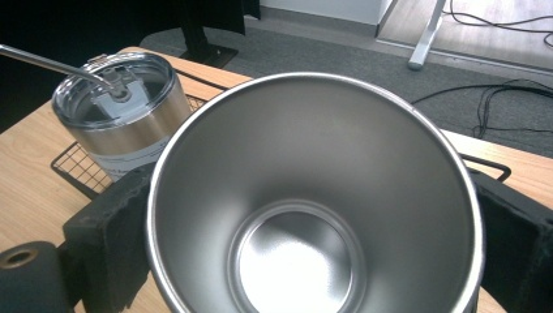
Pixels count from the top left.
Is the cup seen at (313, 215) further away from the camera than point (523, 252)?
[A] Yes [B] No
[A] Yes
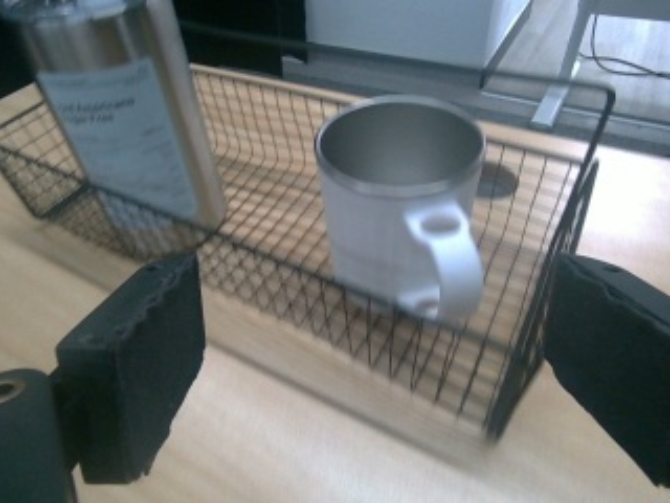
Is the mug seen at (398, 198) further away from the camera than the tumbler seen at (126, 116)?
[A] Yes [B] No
[B] No
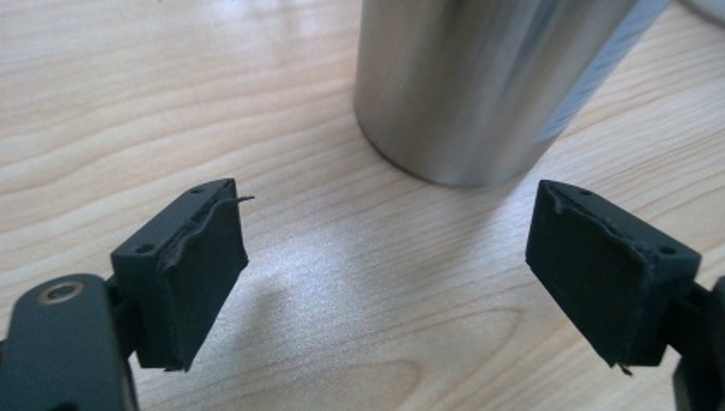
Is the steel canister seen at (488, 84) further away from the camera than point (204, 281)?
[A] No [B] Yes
[B] Yes
